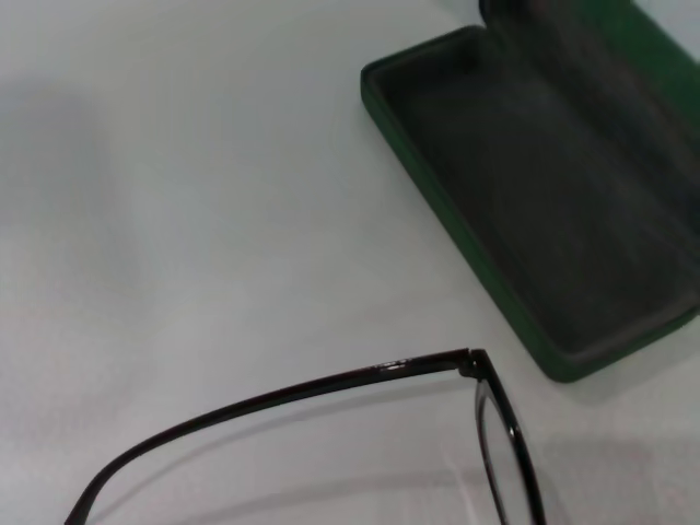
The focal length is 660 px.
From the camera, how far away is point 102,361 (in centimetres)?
27.4

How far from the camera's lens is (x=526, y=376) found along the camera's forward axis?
0.274m

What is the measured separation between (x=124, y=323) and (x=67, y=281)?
0.034 metres

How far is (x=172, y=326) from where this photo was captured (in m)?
0.281

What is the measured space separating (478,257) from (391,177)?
0.060 m

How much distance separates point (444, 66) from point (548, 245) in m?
0.110

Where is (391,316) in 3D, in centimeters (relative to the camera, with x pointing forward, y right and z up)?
(28.4, 1.4, -2.3)

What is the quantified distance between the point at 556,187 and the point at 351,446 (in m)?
0.150

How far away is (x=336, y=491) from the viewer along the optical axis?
0.253 metres

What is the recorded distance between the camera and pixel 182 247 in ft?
0.978

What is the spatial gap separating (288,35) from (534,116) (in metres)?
0.136

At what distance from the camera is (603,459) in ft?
0.852

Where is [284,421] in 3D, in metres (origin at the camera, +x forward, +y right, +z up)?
(0.264, -0.029, -0.063)

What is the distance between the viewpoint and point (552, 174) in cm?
31.0

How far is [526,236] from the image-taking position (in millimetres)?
294

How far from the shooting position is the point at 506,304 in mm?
282

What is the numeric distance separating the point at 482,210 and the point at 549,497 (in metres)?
0.123

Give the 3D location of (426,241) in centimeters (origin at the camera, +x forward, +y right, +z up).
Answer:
(30.2, 3.1, 1.0)
